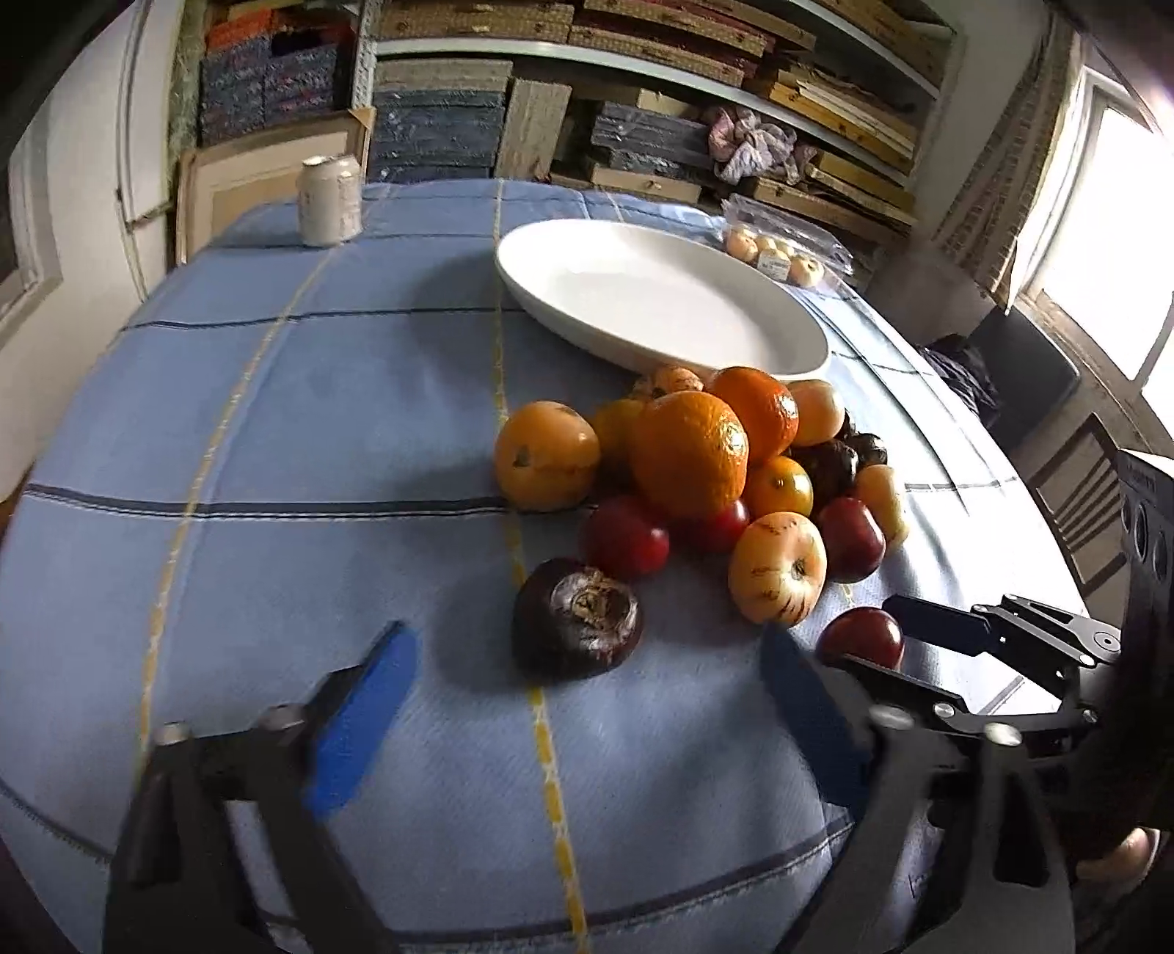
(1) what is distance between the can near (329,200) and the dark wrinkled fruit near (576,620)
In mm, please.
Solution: 416 millimetres
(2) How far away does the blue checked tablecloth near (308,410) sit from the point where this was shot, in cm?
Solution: 20 centimetres
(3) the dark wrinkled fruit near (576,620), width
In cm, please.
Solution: 4 centimetres
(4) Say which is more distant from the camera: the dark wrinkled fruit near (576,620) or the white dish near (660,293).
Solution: The white dish
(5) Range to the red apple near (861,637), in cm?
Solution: 14 centimetres
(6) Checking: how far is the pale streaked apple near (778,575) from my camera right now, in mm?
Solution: 155 millimetres
